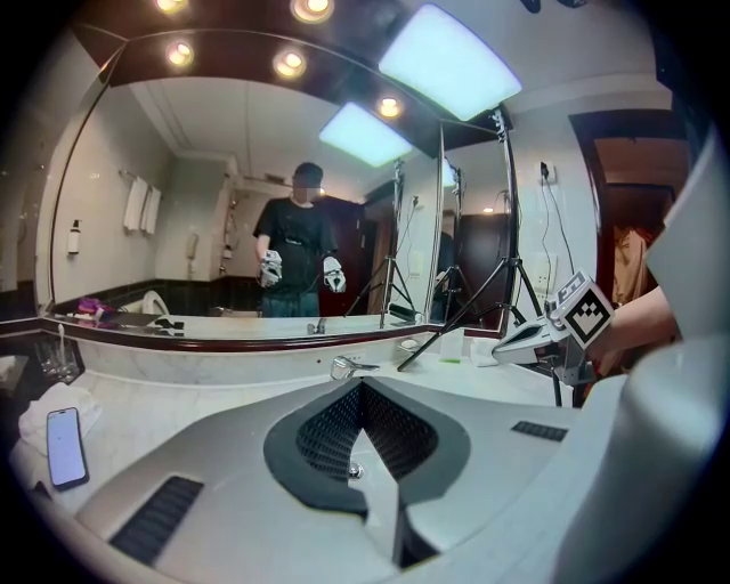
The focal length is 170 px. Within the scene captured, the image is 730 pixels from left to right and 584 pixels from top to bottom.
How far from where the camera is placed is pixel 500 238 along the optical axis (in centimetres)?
76.6

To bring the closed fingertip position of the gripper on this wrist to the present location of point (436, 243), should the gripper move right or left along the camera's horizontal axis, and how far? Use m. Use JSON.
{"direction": "right", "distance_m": 0.312}

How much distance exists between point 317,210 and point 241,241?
1320 millimetres

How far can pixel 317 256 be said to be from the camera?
1088mm

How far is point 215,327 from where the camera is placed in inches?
25.66

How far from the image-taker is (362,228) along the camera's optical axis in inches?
83.09

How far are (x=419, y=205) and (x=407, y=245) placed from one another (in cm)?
29.2

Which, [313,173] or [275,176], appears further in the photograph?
[275,176]

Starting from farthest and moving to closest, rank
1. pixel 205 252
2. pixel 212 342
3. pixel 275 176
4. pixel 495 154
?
pixel 275 176 > pixel 205 252 > pixel 495 154 > pixel 212 342

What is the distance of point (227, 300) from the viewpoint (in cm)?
176.4

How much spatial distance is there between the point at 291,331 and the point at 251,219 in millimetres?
1708

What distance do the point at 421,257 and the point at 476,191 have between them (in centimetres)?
53.0

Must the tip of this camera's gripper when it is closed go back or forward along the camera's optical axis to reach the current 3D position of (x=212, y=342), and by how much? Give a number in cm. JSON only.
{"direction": "forward", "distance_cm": 21.2}

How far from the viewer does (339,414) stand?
0.077 m

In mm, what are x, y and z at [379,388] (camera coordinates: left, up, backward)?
(-11, -56, -89)

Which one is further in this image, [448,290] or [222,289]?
[222,289]

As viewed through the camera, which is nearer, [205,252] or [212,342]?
[212,342]

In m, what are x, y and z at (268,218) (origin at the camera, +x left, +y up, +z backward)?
(0.553, 0.432, -0.920)

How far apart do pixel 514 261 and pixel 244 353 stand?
768 millimetres

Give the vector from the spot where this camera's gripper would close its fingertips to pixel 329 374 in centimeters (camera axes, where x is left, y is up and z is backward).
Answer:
(10.3, -20.5, -37.6)

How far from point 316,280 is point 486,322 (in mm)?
1003

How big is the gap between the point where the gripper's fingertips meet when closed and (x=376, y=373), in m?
0.474

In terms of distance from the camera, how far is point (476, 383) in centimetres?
46.7

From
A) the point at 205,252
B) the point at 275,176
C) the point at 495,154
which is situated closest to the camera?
the point at 495,154

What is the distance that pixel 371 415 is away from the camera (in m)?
0.091

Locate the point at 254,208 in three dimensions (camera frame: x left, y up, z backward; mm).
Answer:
(1245, 967, -1729)

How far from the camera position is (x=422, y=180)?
1.047m
